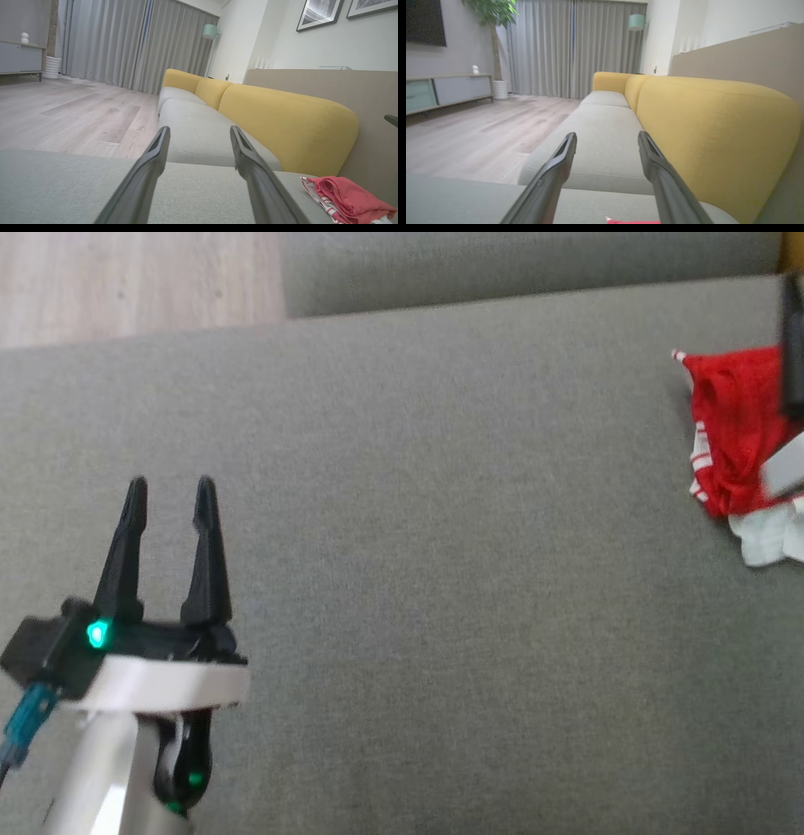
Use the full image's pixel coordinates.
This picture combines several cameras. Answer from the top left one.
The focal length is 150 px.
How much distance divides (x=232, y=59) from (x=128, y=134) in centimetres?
187.9

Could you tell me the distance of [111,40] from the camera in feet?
10.041

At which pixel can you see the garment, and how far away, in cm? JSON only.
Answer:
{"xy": [345, 199], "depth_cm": 33.2}

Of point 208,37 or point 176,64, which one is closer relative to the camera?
point 208,37

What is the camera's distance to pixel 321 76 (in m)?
0.974

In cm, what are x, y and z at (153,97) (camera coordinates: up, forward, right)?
(44.6, 318.0, -93.3)

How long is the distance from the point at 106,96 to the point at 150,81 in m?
1.348

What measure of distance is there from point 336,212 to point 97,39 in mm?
3999

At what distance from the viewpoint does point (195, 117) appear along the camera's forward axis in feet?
3.151

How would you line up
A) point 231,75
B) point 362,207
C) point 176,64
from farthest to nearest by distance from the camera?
point 176,64 → point 231,75 → point 362,207

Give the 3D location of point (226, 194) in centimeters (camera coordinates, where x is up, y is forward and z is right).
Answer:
(-16.3, 32.3, 5.9)

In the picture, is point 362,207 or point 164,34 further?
point 164,34

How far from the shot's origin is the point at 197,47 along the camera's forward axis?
349.6cm

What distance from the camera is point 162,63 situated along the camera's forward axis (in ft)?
11.194

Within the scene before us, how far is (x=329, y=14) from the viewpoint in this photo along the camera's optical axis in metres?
1.224

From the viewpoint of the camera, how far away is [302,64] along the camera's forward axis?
1.449m

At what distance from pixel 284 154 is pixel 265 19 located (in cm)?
171.2

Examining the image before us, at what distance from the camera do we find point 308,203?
0.366 metres
